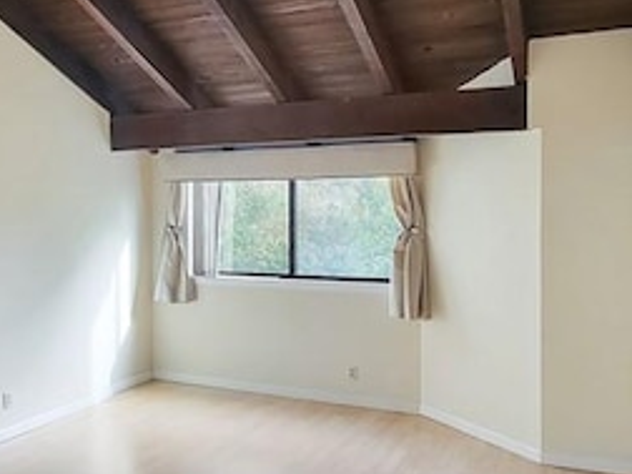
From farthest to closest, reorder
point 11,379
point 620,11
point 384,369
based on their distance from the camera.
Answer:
point 384,369
point 11,379
point 620,11

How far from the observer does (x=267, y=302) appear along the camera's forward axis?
6119 mm

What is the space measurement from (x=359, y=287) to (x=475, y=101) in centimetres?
187

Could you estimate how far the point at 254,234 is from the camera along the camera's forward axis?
6355mm

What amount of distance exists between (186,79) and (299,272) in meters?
1.94

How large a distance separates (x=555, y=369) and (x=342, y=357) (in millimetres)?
1787

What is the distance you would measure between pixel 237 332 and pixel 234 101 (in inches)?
78.9

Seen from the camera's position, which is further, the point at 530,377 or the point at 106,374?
the point at 106,374

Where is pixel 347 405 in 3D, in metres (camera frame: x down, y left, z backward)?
(1.28, -0.21, -5.86)

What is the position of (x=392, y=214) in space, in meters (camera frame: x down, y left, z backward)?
(-0.20, -0.58, -5.86)

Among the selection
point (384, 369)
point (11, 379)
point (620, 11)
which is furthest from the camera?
point (384, 369)

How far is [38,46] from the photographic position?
4.90 m

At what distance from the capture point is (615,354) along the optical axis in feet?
14.7

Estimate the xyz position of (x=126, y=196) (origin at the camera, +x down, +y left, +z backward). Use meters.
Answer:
(-0.35, 1.64, -6.03)

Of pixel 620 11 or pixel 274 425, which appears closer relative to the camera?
pixel 620 11

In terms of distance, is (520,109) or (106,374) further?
(106,374)

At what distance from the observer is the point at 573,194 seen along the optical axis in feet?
14.6

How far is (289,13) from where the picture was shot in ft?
14.5

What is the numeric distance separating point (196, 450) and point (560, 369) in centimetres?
229

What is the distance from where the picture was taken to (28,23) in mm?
4756

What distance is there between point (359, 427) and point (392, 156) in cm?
194

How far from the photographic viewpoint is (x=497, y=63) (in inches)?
185

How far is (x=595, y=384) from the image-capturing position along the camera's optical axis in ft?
14.8
